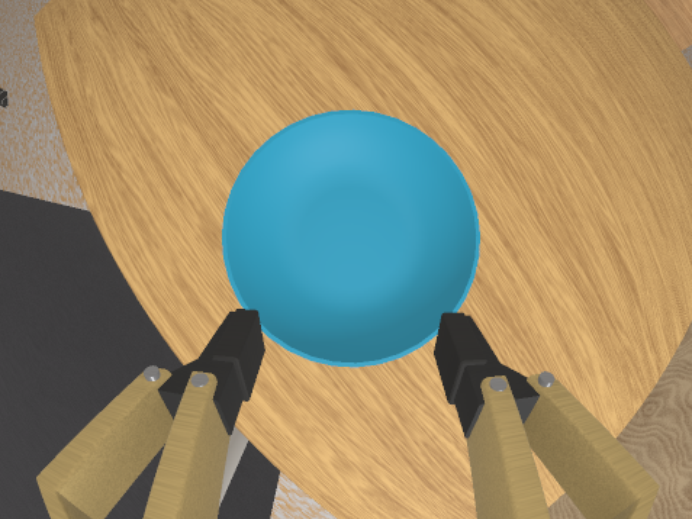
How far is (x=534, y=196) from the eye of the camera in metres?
0.23

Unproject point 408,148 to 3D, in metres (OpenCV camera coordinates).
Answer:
(0.042, -0.075, 0.204)

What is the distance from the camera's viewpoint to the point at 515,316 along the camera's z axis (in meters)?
0.23

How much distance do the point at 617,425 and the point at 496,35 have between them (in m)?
0.44

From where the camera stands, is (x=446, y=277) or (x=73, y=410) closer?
(x=446, y=277)

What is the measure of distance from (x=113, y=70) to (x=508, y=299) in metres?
0.42

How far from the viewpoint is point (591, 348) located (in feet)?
0.76

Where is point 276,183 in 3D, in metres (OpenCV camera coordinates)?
(-0.047, -0.051, 0.206)

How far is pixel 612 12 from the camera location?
9.85 inches

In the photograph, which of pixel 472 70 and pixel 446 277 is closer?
pixel 446 277

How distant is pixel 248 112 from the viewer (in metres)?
0.22

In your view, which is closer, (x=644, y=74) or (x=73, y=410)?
(x=644, y=74)

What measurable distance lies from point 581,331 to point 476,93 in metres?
0.23

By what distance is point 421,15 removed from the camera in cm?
23.0

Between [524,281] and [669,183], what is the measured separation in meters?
0.29

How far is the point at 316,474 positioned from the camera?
8.54 inches

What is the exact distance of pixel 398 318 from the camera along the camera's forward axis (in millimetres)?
209
